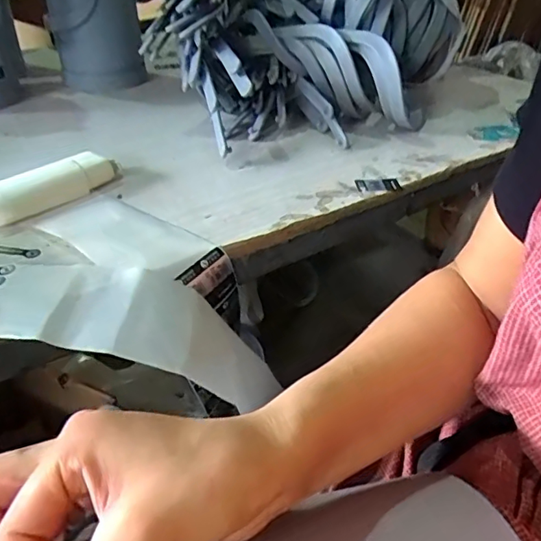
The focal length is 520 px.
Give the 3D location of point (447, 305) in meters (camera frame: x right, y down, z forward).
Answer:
(0.118, 0.023, 0.347)

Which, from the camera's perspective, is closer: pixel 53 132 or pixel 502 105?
pixel 53 132

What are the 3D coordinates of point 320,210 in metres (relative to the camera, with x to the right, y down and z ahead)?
(0.057, -0.069, 0.589)

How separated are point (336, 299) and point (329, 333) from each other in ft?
0.346

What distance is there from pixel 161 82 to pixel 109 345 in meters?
0.720

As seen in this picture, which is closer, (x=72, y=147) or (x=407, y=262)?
(x=72, y=147)

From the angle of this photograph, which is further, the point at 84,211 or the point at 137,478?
the point at 84,211

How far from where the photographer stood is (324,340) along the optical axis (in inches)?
59.44

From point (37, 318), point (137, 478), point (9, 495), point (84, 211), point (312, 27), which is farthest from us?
point (312, 27)

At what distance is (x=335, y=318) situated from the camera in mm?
1512

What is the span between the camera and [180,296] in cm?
49.3

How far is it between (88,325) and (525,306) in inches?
13.26

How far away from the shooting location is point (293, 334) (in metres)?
1.446

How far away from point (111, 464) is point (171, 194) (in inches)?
17.30

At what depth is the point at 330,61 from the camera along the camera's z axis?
757 mm

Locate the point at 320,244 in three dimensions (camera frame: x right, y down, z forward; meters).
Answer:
(0.057, -0.031, 0.599)

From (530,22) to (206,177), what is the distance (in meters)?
1.425

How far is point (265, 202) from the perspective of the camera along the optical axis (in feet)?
1.965

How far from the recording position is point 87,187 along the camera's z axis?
61.9 centimetres

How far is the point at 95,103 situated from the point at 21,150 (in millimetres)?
193

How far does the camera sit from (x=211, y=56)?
2.468 feet

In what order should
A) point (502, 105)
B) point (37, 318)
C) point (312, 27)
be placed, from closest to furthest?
point (37, 318), point (312, 27), point (502, 105)

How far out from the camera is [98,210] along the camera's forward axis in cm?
56.7
